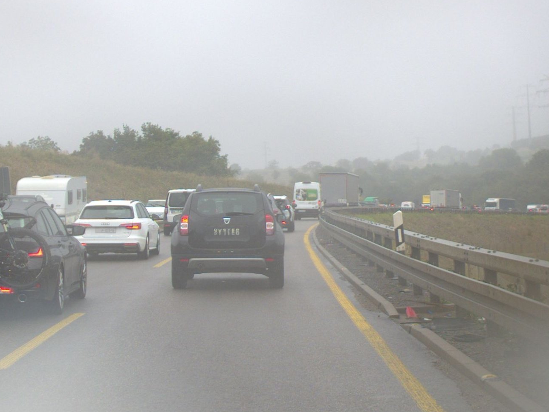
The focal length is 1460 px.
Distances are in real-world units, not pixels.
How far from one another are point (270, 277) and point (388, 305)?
11.1 feet

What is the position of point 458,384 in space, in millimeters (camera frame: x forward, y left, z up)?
(11567, -1452, -1397)

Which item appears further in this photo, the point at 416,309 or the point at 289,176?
the point at 289,176

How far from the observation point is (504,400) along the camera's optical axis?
10.7m

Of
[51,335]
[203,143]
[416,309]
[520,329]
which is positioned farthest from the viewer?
[203,143]

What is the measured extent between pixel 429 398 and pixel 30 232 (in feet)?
22.0

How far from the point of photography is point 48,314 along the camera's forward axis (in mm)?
16400

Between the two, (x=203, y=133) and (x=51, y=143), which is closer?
(x=51, y=143)

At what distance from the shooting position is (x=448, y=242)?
727 inches

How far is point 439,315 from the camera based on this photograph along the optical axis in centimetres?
1828

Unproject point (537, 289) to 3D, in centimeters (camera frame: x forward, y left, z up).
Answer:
(1227, -220, -69)

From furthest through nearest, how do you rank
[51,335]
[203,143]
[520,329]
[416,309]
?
[203,143]
[416,309]
[51,335]
[520,329]

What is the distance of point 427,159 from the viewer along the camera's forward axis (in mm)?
20083

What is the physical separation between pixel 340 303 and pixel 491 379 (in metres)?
8.96

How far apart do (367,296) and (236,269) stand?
2119 mm

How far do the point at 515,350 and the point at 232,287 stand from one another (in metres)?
9.59

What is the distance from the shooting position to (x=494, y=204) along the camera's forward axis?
2011 cm

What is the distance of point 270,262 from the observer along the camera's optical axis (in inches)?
880

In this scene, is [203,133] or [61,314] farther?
[203,133]

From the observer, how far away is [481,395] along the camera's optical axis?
11219mm

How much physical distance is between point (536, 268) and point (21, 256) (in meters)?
6.47

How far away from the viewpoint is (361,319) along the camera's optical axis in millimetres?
18100

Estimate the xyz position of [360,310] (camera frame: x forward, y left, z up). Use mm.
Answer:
(19503, -1147, -1385)
